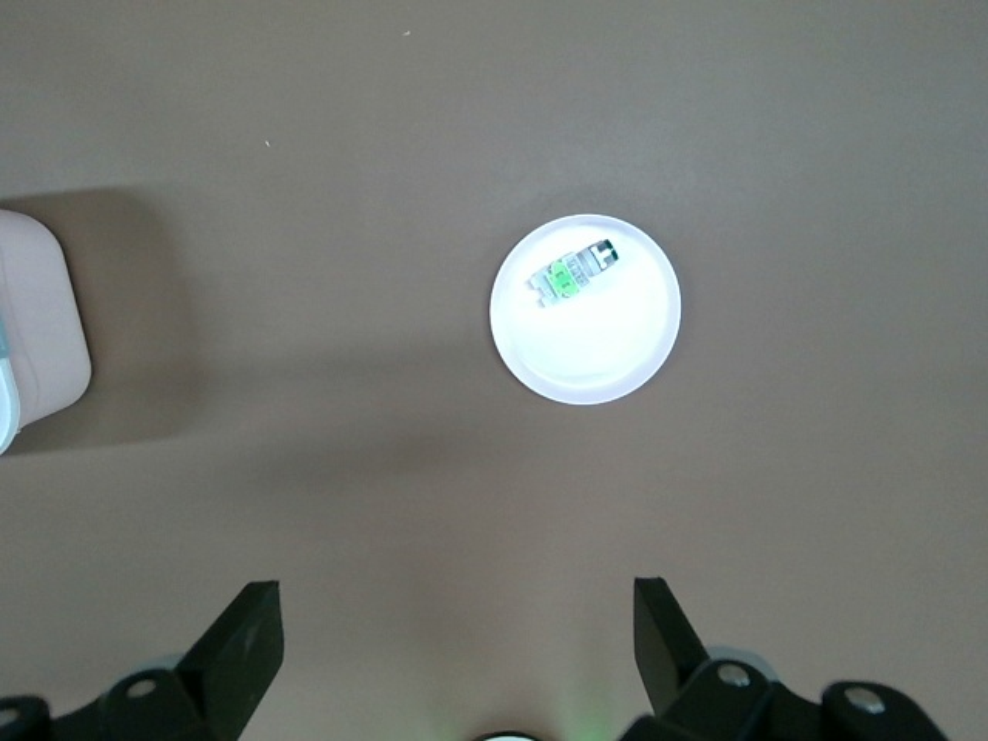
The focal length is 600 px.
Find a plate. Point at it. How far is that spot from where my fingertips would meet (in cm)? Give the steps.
Where the fingertips would meet: pixel (457, 590), depth ≈ 16.4 cm
Plate: pixel (588, 348), depth ≈ 60.0 cm
Forward = object depth − fingertip depth = 60.0 − 16.4 = 43.6 cm
Right of the fingertips ≈ 10.3 cm
Down from the fingertips ≈ -8.5 cm
Distance = √(forward² + right² + down²) = √(43.6² + 10.3² + (-8.5)²) = 45.6 cm
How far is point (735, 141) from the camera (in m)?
0.56
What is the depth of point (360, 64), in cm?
55.4
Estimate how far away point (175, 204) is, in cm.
58.3
